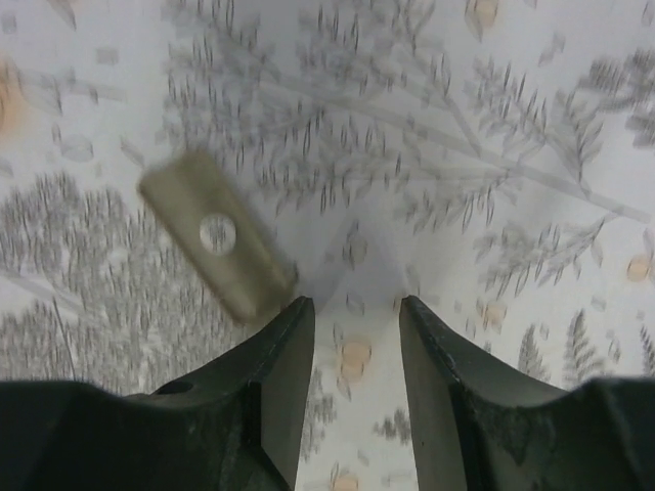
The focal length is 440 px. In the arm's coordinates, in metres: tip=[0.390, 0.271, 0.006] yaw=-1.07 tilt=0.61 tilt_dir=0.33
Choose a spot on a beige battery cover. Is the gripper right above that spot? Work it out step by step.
Beige battery cover: pixel (202, 212)
Where the gripper would land: (354, 301)
Offset right in the picture ~ -0.047 m
Offset up in the picture ~ 0.033 m
Picture right, in the arm's axes = (cos(yaw), sin(yaw)) = (cos(-1.07), sin(-1.07)) = (0.480, -0.877)
Picture up, in the arm's axes = (-sin(yaw), cos(yaw)) = (0.877, 0.480)
Move = offset right * picture right + offset up * picture up = -0.047 * (0.480, -0.877) + 0.033 * (0.877, 0.480) = (0.006, 0.057) m
New position = tip + move = (0.390, 0.271) + (0.006, 0.057) = (0.396, 0.328) m
Length of the move = sqrt(0.006**2 + 0.057**2) = 0.057 m
Lined up (within 0.02 m)? 0.057 >= 0.02, so no
